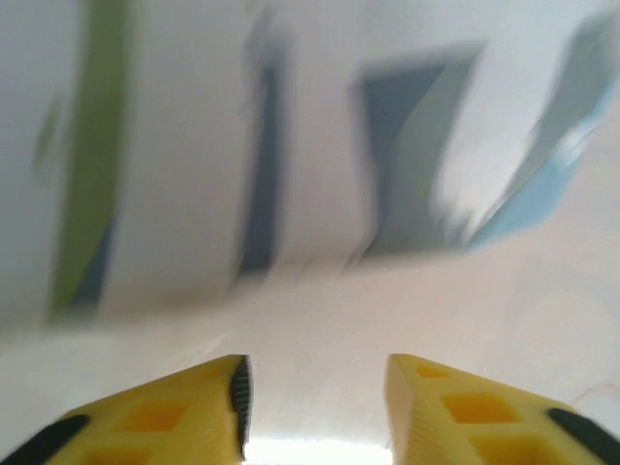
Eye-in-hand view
Q: what depth is the spot at pixel (96, 301) at
A: 9.9 cm
Q: Less than 20 cm from the camera: is that where the spot at pixel (355, 82) is?
A: yes
Q: What's the z-distance of the spot at pixel (86, 195) from the camera?
A: 9.3 cm
